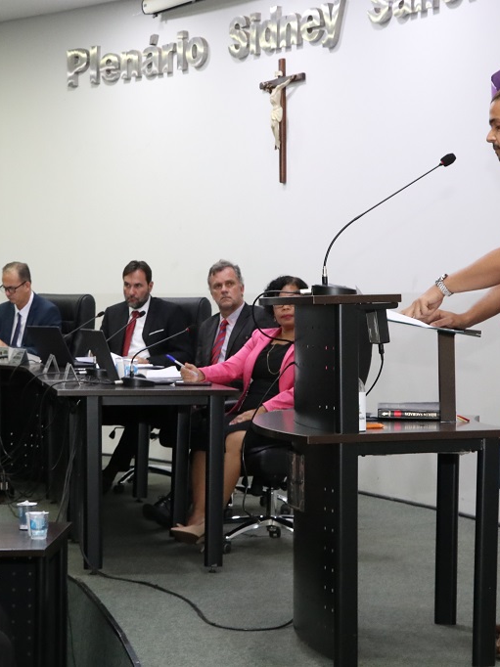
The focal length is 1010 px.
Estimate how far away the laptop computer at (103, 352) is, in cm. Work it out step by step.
Opposite edges: (89, 329), (110, 380)
Actual size across the view ≈ 21.6 cm
Apparent size = √((110 − 89)² + (380 − 329)²) = 55 px
Depth = focal length × actual size ÷ apparent size = 1010 × 21.6 ÷ 55 = 396.7 cm
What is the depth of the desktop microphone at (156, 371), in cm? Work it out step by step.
Opposite edges: (114, 361), (189, 330)
Actual size across the view ≈ 31.6 cm
Apparent size = √((189 − 114)² + (361 − 330)²) = 81 px
Depth = focal length × actual size ÷ apparent size = 1010 × 31.6 ÷ 81 = 394.0 cm
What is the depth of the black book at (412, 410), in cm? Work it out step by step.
Opposite edges: (376, 411), (439, 411)
Actual size across the view ≈ 17.0 cm
Apparent size = 439 − 376 = 63 px
Depth = focal length × actual size ÷ apparent size = 1010 × 17.0 ÷ 63 = 272.5 cm
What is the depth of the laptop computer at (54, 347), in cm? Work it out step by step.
Opposite edges: (38, 326), (63, 369)
Actual size across the view ≈ 22.0 cm
Apparent size = √((63 − 38)² + (369 − 326)²) = 50 px
Depth = focal length × actual size ÷ apparent size = 1010 × 22.0 ÷ 50 = 444.4 cm
